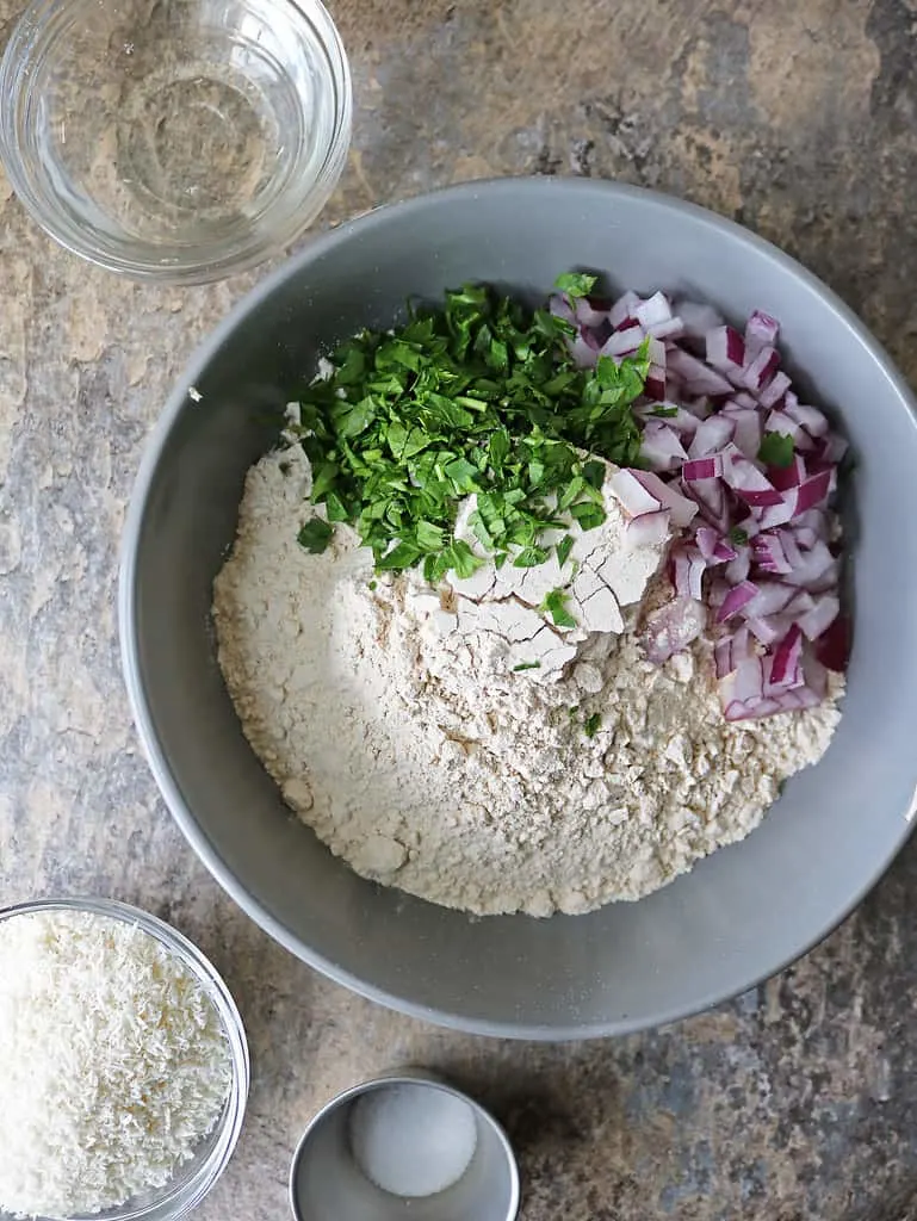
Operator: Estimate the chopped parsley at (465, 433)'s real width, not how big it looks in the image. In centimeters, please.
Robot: Best guess: 9.2 centimetres.
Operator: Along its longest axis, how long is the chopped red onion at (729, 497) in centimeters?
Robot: About 12.1 centimetres, I think.
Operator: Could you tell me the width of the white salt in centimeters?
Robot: 3.7 centimetres, roughly.
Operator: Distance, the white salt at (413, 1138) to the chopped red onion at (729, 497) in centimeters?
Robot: That's roughly 21.0 centimetres.
